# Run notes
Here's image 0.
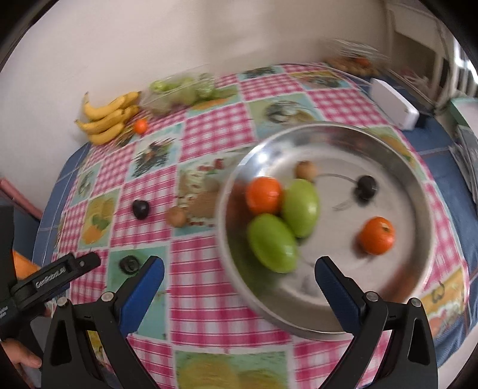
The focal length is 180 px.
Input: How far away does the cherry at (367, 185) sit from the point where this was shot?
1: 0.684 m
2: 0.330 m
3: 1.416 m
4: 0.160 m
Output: 4
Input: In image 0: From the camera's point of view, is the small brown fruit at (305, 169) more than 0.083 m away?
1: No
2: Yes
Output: 2
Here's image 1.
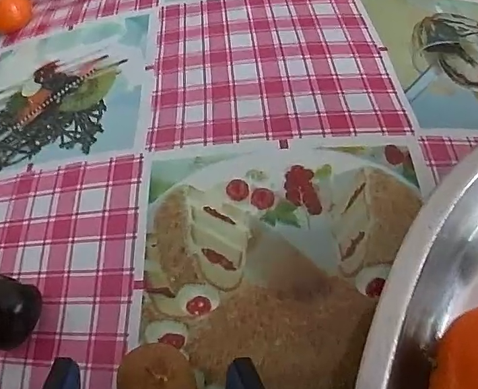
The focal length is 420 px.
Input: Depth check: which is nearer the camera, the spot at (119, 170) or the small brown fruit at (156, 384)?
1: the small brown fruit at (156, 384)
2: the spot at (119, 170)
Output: 1
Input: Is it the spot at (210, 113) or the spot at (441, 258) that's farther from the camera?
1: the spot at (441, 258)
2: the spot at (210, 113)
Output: 2
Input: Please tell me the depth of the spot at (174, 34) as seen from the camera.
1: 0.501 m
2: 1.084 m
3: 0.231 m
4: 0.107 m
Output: 3
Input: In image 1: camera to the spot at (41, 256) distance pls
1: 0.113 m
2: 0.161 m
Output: 2
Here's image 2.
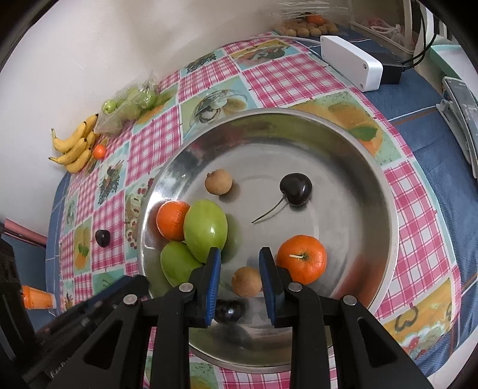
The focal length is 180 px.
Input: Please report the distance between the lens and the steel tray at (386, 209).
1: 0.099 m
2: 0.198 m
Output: 1
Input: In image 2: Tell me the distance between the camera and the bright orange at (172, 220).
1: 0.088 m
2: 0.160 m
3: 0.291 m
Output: 2
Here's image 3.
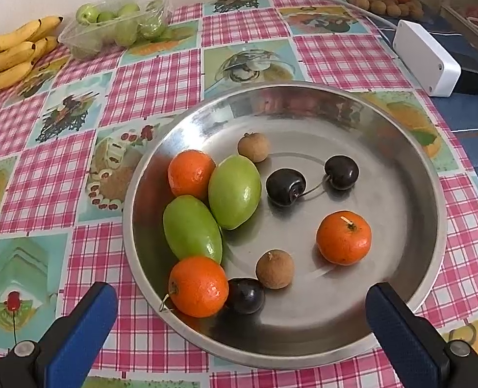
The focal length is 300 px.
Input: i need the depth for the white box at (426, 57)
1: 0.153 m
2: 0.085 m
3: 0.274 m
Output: 3
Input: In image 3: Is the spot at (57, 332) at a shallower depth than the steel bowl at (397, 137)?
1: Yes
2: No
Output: 1
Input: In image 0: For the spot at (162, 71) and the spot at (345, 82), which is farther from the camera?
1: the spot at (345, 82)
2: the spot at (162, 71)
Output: 2
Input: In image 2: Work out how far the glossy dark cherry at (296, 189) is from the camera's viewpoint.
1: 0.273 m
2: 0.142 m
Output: 2
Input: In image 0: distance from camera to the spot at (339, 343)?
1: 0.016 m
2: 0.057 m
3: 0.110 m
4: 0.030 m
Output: 3
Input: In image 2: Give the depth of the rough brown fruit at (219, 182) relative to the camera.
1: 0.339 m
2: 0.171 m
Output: 2
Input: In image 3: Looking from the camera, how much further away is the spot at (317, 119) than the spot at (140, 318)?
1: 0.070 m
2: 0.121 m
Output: 1
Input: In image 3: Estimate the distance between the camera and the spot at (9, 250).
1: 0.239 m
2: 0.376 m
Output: 1
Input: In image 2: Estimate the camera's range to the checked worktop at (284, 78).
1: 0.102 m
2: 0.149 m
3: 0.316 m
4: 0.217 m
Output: 4
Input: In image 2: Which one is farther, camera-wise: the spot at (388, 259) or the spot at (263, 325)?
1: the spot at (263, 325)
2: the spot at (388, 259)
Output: 1
